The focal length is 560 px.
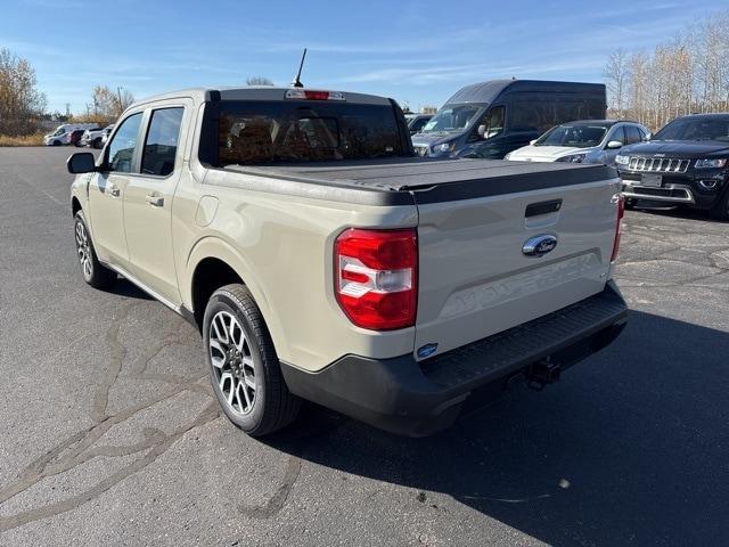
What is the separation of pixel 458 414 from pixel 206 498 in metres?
1.26

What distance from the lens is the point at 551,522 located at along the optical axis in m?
2.47

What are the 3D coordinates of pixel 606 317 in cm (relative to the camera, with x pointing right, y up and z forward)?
(134, -24, 310)

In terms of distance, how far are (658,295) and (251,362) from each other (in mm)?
4409

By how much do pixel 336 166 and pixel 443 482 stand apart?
1.94 metres

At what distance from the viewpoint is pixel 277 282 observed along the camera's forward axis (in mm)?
2582

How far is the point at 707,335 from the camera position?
14.9ft

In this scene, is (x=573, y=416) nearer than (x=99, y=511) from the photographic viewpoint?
No

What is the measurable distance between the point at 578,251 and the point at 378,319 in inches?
54.6

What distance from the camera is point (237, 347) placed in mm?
3043

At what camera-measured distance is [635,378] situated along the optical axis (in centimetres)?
379

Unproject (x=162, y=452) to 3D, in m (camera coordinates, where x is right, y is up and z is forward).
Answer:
(-1.08, -0.96, 3.00)

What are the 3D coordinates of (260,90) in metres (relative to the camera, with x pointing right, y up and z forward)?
(-0.72, 1.25, 3.84)

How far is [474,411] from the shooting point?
2.49m

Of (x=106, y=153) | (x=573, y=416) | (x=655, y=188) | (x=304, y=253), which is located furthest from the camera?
(x=655, y=188)

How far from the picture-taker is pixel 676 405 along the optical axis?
11.4 ft

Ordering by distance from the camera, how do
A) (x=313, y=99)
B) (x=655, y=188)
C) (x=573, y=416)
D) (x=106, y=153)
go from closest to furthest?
(x=573, y=416) → (x=313, y=99) → (x=106, y=153) → (x=655, y=188)

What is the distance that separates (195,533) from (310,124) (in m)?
2.76

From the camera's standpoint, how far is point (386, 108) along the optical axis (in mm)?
4613

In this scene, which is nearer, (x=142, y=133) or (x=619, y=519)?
(x=619, y=519)

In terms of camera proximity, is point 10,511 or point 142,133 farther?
point 142,133

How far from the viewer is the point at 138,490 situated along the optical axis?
269 cm

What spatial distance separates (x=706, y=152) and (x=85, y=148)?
38.7 m
